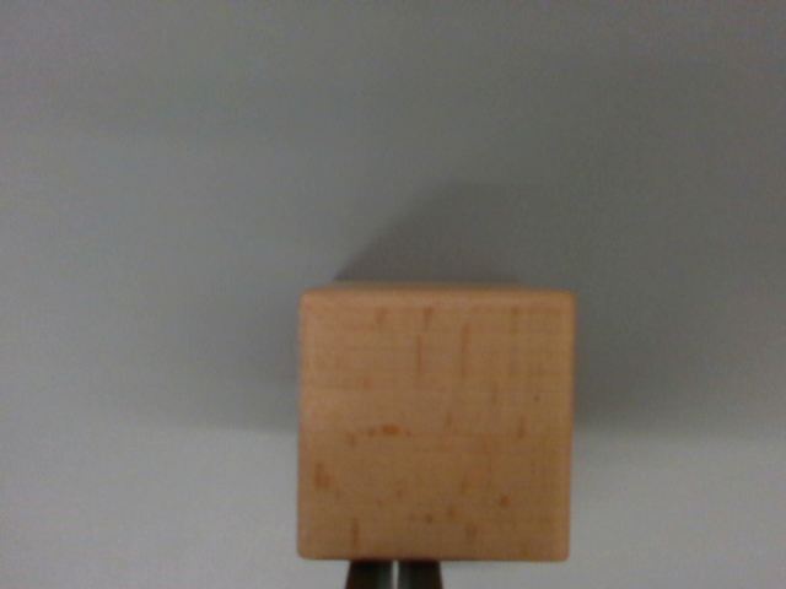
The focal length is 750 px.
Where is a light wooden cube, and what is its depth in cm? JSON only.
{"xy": [437, 422], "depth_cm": 11.3}
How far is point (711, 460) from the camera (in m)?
0.164
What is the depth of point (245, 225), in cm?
16.0
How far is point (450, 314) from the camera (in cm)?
11.2
